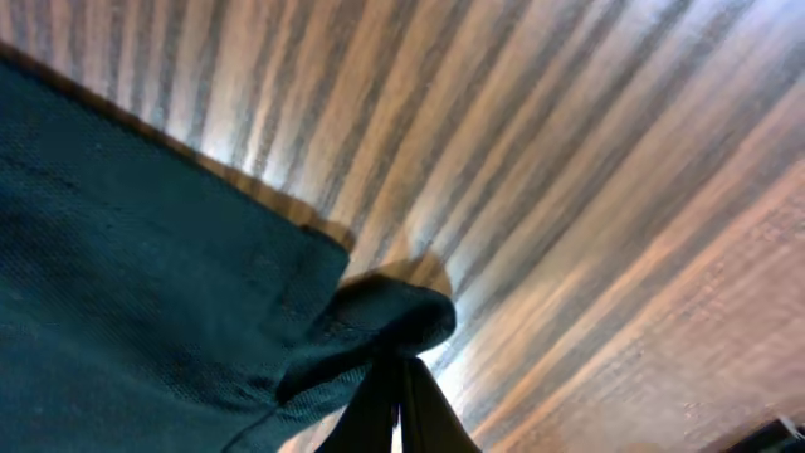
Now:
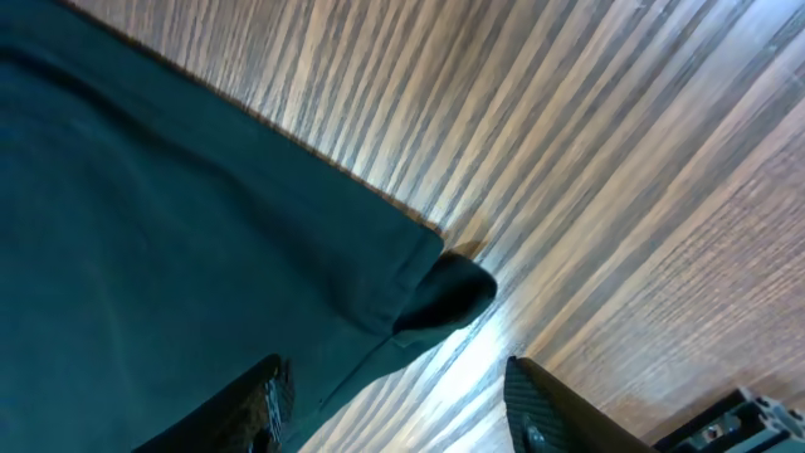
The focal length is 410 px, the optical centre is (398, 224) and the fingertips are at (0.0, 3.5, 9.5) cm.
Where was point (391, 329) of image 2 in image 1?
[274, 397]
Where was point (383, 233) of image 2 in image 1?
[231, 246]
